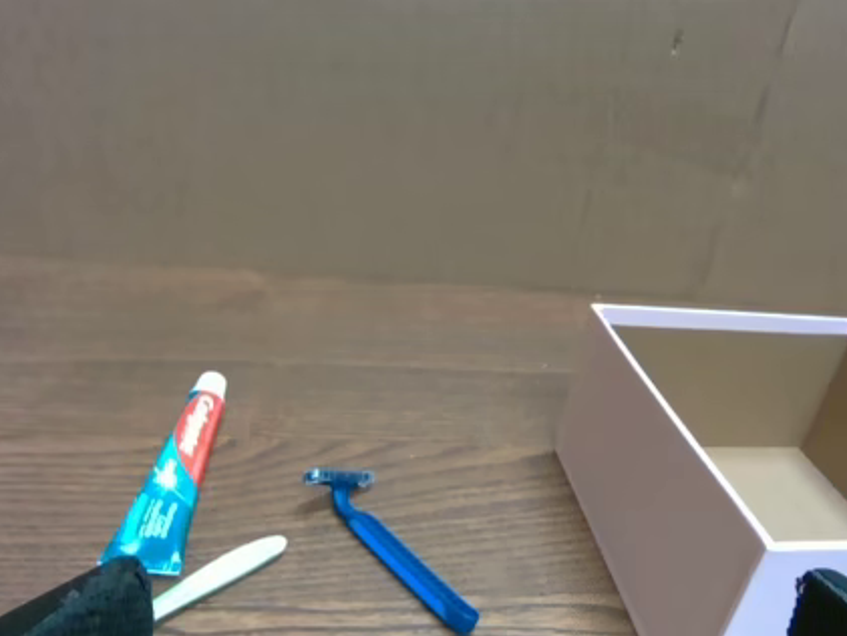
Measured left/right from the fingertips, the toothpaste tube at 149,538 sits 148 millimetres to the left.
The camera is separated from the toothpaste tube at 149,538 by 294 millimetres.
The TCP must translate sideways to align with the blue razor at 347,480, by 70 millimetres to the left.
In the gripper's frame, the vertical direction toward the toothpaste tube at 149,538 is down.
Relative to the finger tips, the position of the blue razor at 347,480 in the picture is higher.
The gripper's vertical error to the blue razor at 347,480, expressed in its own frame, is 140 millimetres down.
